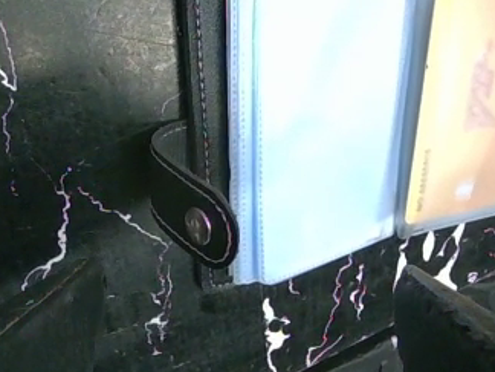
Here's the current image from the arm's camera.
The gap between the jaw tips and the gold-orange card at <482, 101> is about 122mm.
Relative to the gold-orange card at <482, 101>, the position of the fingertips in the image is lower.
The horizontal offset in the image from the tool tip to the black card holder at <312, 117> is 20mm right.
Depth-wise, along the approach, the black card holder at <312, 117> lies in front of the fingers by 57mm.
